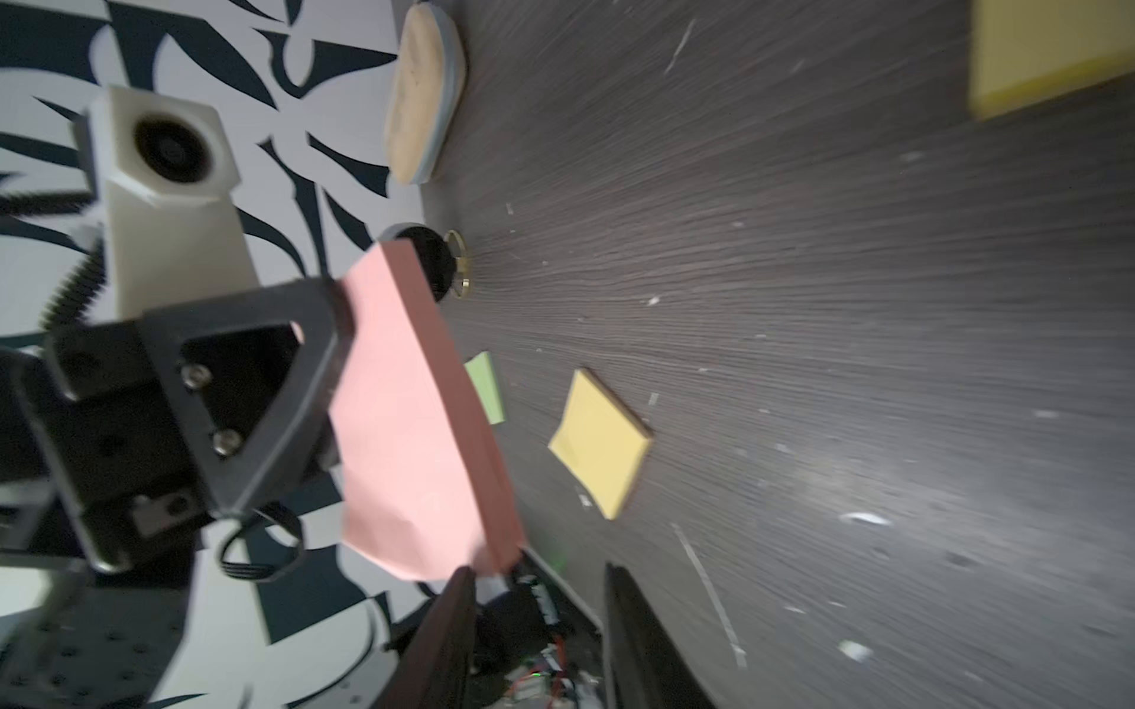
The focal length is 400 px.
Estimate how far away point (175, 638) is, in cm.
18.9
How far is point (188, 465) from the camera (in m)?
0.130
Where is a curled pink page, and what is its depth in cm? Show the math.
Location: (431, 518)
Edges: (402, 240), (437, 579)
Apparent size = sqrt((437 - 402)**2 + (579 - 240)**2) = 341 px
Real size ~ 7.8 cm
Distance = focal length * real size / apparent size = 400 * 7.8 / 341 = 9.1 cm
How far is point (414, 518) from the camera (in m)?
0.103
